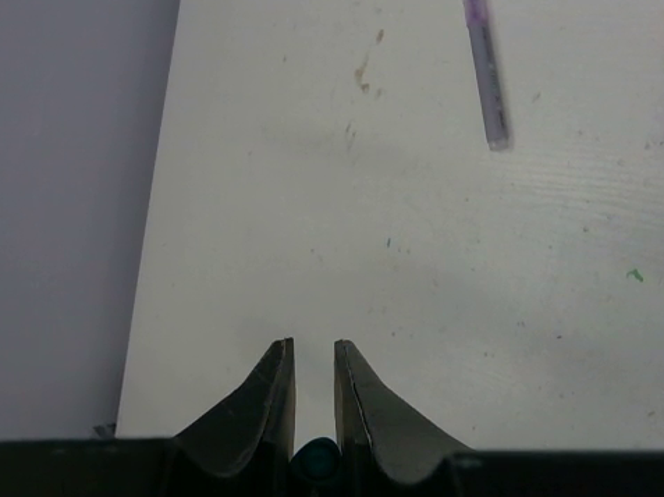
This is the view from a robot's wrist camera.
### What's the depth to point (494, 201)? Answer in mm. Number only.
333

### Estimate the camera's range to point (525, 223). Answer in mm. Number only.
320

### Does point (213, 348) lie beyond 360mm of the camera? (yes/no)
yes

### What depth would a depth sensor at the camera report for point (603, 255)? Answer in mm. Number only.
290

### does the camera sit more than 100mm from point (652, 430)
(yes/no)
yes

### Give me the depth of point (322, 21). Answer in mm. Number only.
443

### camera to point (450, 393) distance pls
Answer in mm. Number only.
351

